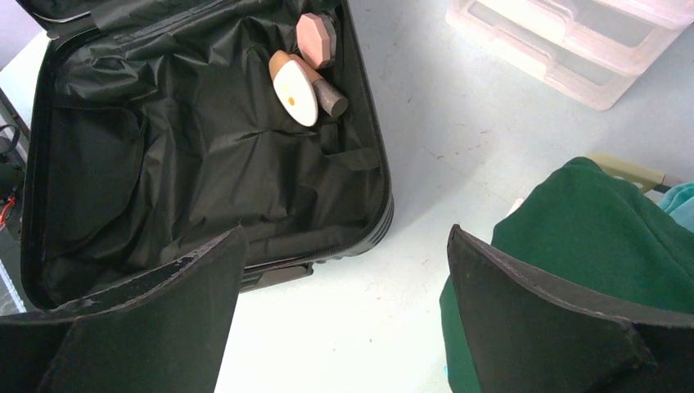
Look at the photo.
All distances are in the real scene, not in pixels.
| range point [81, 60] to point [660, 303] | 26 inches. |
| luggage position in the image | [205, 147] |
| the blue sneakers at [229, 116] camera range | Not visible. |
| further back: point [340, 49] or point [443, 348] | Point [340, 49]. |
